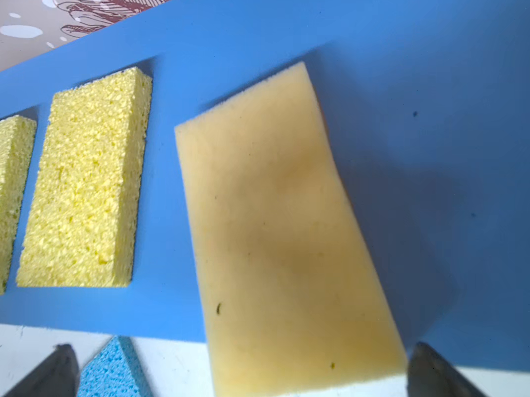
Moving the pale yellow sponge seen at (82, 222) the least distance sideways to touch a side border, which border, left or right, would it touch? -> left
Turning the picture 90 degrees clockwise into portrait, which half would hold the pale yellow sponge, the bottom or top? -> top
